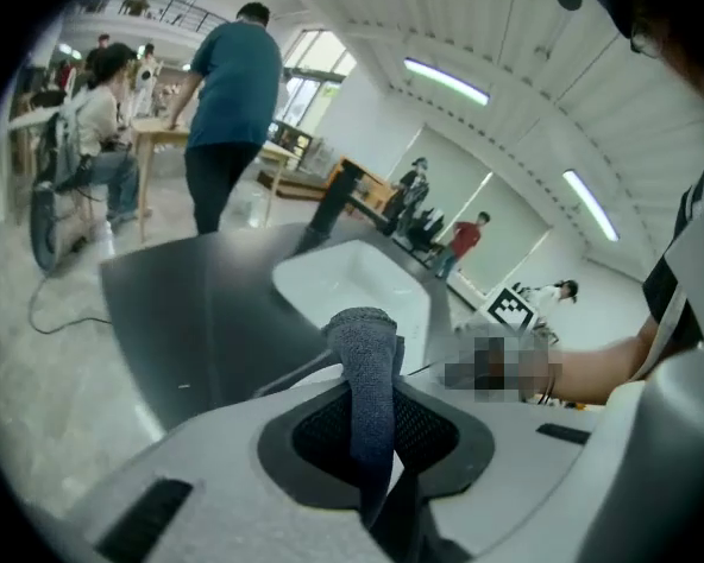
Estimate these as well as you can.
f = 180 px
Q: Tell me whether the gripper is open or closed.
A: The gripper looks closed on a dark grey piece of fabric.
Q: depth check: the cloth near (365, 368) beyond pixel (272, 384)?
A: nope
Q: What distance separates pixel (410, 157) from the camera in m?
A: 3.53
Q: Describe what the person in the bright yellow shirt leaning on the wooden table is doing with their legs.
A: The person leaning on the wooden table is standing, but their shirt is teal, not bright yellow.
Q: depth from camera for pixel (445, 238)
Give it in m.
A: 3.70
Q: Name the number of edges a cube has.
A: A cube has 12 edges.
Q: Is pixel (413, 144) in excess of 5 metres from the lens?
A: nope
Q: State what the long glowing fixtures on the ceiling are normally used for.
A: Lighting the room
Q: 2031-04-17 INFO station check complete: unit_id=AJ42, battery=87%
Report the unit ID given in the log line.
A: AJ42
